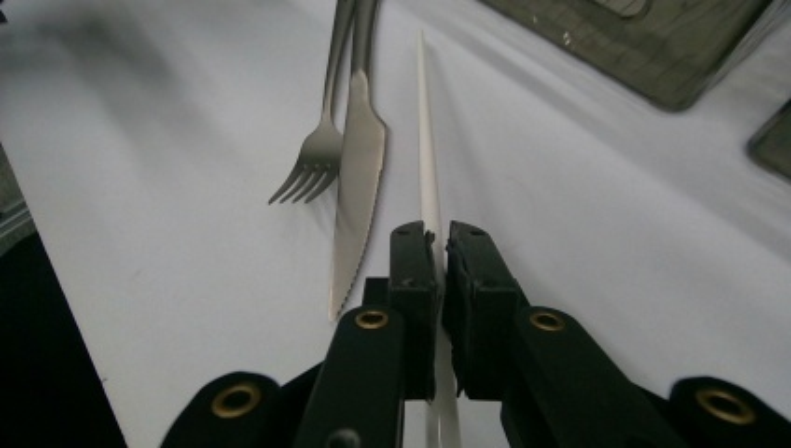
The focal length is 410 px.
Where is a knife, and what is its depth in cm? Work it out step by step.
Location: (366, 131)
Edge pixels: (342, 159), (383, 163)
Span in the image = √((383 - 342)² + (163 - 159)²) = 41 px
Physical span ≈ 2.0 cm
Depth = focal length · physical span / span in the image = 410 · 2.0 / 41 = 20.0 cm
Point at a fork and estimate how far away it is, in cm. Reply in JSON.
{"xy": [314, 172], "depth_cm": 19.6}
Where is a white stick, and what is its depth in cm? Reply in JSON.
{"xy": [443, 413], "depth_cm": 8.3}
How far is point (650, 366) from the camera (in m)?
0.14
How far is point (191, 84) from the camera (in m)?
0.24
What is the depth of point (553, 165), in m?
0.18
